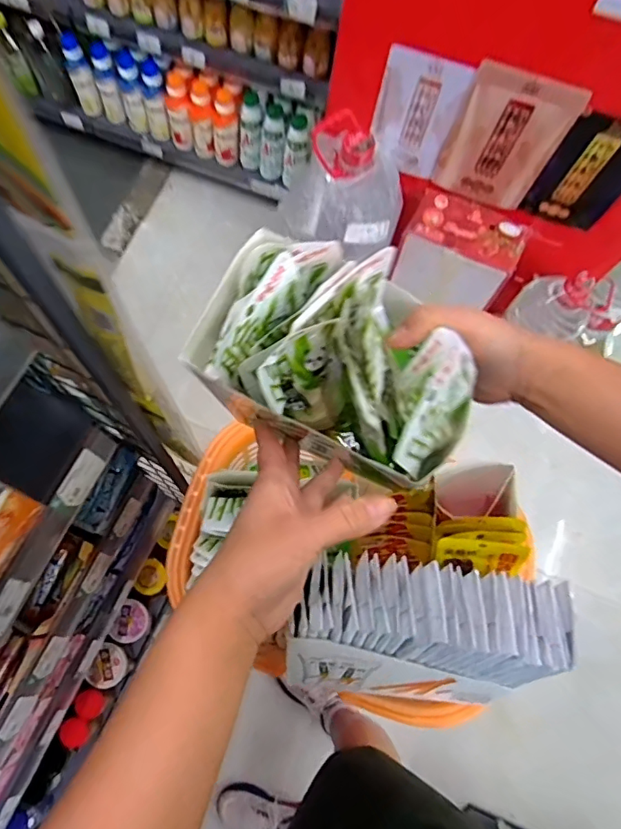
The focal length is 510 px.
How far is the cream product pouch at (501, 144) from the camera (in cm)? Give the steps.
Edges: (541, 76), (483, 203)
Physical span: about 26.0 cm
Apparent span = sqrt((541 - 483)^2 + (203 - 76)^2) = 140 px
Distance = focal length * physical span / apparent span = 510 * 26.0 / 140 = 94.7 cm
